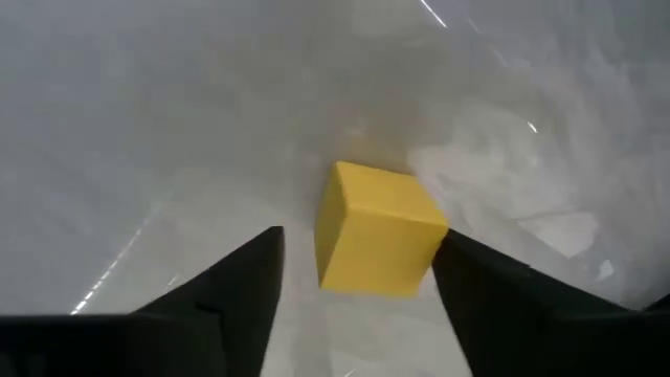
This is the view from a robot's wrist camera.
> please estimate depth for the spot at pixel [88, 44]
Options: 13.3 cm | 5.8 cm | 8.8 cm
8.8 cm
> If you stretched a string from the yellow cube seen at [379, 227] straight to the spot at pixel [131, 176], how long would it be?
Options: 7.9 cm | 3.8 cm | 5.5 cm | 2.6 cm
7.9 cm
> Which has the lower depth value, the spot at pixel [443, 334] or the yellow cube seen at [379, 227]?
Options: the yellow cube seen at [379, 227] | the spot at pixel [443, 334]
the yellow cube seen at [379, 227]
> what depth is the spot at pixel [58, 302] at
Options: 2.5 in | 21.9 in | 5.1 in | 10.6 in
5.1 in
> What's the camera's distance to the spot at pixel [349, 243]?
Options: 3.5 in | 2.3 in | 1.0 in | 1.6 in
3.5 in
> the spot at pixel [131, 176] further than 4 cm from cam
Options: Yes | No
Yes
